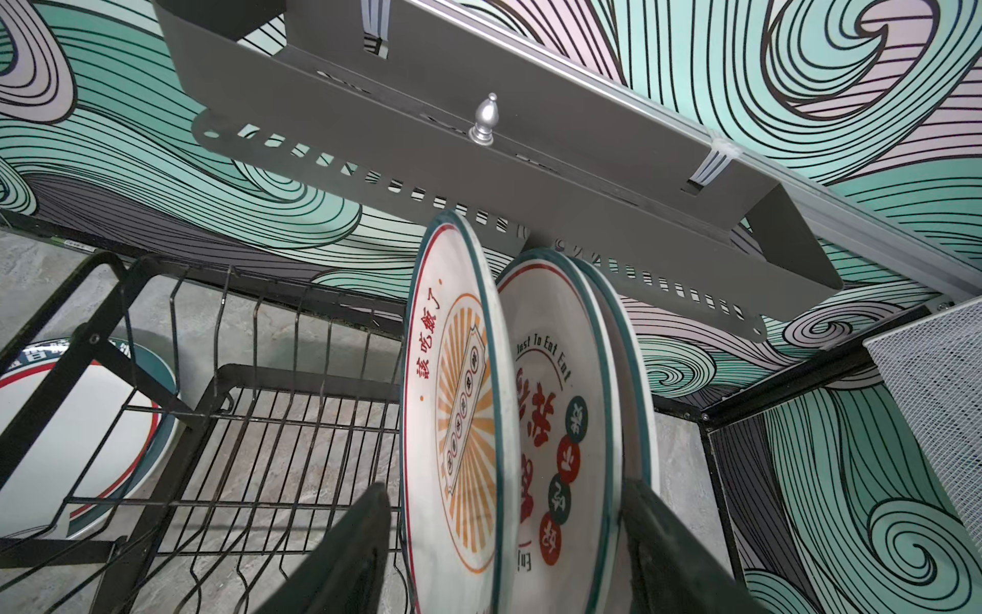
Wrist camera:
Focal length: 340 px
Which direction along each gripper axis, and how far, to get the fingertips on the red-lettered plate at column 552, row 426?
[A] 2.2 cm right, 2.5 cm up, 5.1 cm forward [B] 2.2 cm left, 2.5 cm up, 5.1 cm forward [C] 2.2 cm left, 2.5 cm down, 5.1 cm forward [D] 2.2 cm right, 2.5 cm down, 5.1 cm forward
D
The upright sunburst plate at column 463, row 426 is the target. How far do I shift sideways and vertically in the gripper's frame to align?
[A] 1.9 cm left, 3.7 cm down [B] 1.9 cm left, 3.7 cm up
A
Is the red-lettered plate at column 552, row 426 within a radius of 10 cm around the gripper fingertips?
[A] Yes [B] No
A
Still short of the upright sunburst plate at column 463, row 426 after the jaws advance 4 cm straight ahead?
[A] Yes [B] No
A
